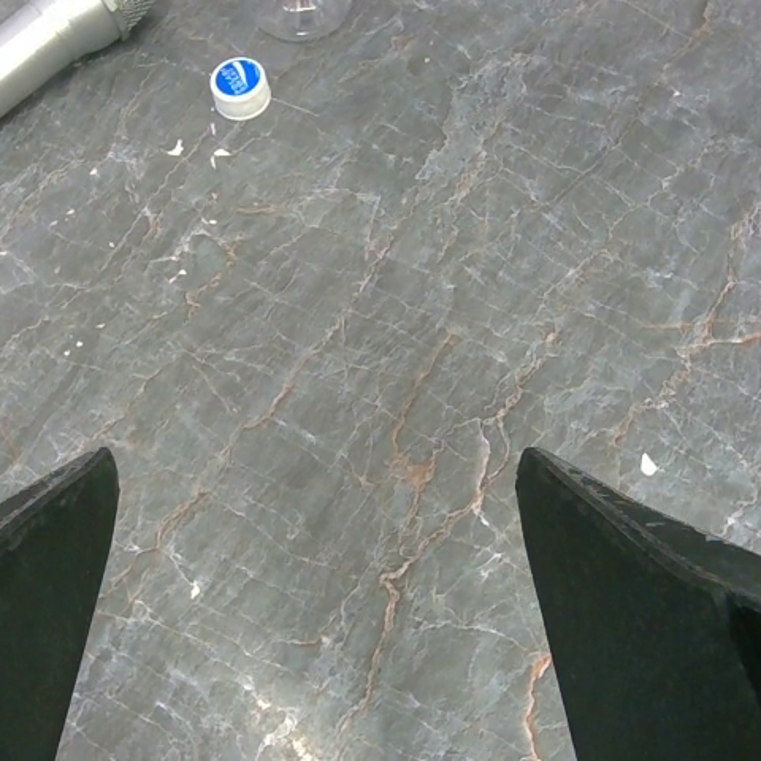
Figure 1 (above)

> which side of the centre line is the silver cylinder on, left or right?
Left.
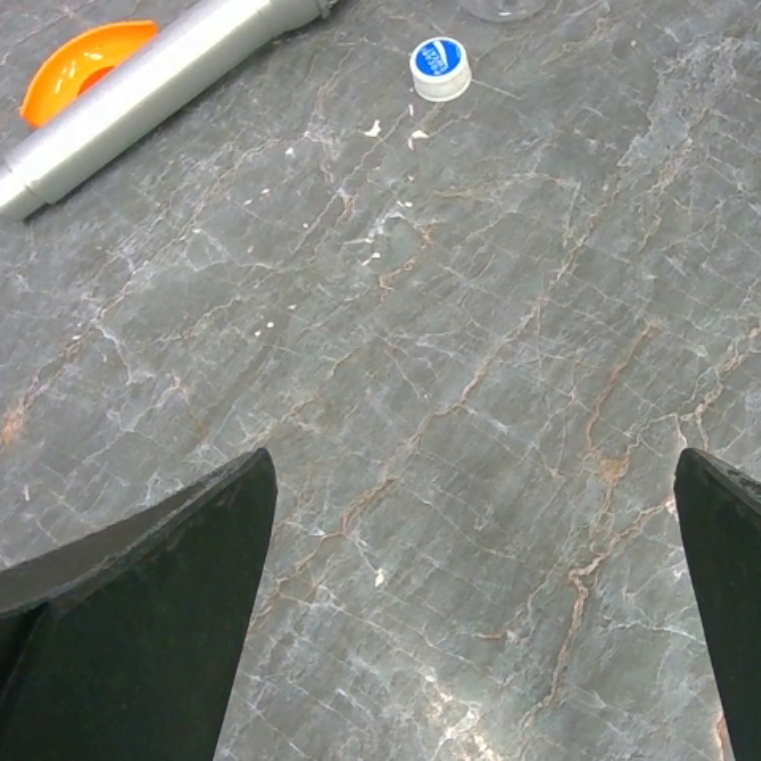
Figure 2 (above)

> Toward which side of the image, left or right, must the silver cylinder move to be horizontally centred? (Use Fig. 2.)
Right.
